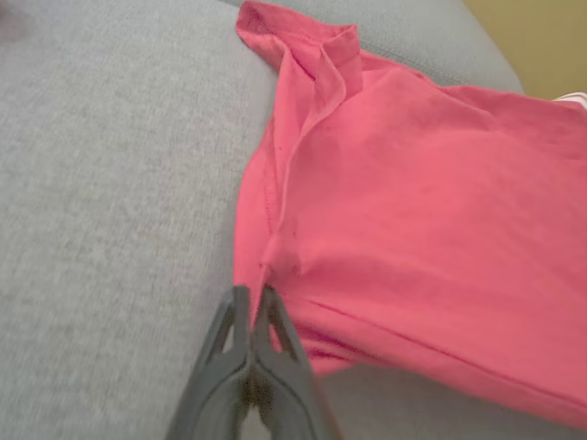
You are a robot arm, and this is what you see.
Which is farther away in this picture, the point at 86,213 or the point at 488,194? the point at 488,194
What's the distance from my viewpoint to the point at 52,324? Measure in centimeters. about 13 cm
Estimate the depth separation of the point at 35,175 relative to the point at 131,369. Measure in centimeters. about 3 cm
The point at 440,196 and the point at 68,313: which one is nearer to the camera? the point at 68,313
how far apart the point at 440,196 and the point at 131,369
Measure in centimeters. about 18 cm
